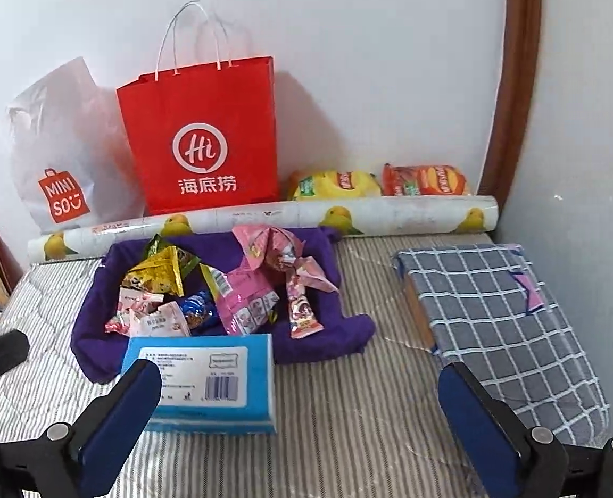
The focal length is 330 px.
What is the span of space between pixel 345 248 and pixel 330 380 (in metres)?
0.234

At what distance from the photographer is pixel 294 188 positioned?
0.574 metres

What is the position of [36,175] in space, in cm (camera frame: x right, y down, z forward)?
(-45.7, -13.4, 40.9)

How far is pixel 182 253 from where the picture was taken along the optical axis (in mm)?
468

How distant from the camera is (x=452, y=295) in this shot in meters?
0.388

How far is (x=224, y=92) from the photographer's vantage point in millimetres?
410

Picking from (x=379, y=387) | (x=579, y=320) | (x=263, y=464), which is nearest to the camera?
(x=263, y=464)

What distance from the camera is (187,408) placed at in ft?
0.829

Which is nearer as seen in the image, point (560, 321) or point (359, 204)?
point (560, 321)

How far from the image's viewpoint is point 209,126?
43.8 cm

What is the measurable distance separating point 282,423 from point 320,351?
3.47 inches

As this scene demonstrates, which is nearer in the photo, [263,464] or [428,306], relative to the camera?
[263,464]

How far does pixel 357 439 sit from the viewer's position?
0.284 meters

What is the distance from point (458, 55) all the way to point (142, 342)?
0.691 meters

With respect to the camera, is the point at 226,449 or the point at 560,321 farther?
the point at 560,321

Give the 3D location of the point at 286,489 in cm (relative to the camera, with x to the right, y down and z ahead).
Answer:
(-1.8, 22.1, 24.3)

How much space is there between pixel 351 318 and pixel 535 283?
302 mm

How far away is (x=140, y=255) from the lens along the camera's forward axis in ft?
1.568

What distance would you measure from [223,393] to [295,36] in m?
0.534

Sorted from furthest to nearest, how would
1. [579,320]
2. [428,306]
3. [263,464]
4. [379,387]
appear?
1. [579,320]
2. [428,306]
3. [379,387]
4. [263,464]

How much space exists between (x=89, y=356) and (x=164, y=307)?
0.384 ft

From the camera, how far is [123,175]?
1.595 feet

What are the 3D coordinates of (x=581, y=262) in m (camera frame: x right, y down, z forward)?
(0.481, 0.014, 0.423)
